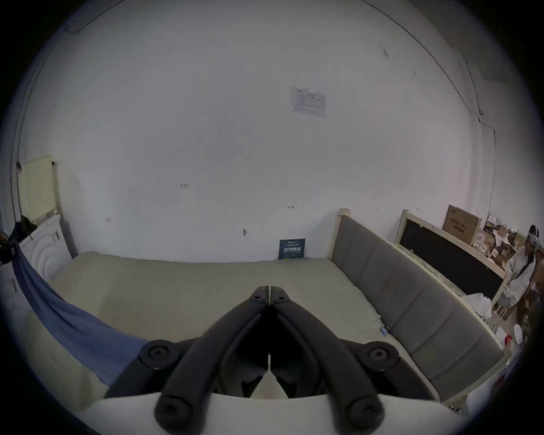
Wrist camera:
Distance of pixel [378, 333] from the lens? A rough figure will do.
Maybe 17 inches.
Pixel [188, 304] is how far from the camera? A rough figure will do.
About 23 inches.
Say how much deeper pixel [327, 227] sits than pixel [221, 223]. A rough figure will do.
Close to 6 inches.
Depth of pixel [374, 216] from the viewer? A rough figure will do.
Pixel [374, 216] sits about 44 inches away.
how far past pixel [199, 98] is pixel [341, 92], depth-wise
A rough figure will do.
Roughly 4 inches farther from the camera.
